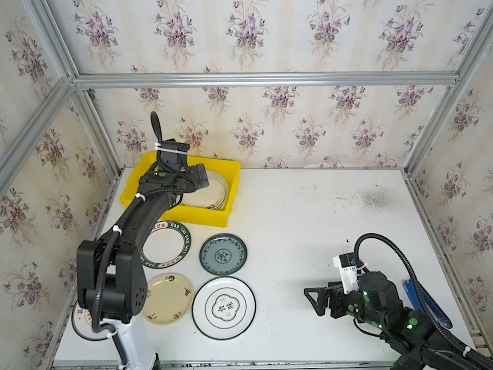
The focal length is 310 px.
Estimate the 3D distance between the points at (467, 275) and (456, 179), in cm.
31.0
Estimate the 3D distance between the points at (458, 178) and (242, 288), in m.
0.795
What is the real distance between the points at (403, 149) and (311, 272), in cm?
65.9
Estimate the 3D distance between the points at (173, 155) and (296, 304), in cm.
52.0
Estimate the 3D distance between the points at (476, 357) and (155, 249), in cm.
84.3
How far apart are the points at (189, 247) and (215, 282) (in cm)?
15.1
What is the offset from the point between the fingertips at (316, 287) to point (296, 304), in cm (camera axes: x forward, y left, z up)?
5.2, 4.6, -6.2
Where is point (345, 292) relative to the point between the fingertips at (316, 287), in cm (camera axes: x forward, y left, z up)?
-9.1, -4.9, 1.5
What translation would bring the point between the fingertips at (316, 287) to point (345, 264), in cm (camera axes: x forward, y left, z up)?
-9.0, -5.1, 7.8
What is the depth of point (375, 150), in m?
1.240
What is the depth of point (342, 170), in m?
1.276
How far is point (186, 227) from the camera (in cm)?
104.6
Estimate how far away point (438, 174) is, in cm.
112.5
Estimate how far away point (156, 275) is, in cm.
93.0
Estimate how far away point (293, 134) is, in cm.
119.3
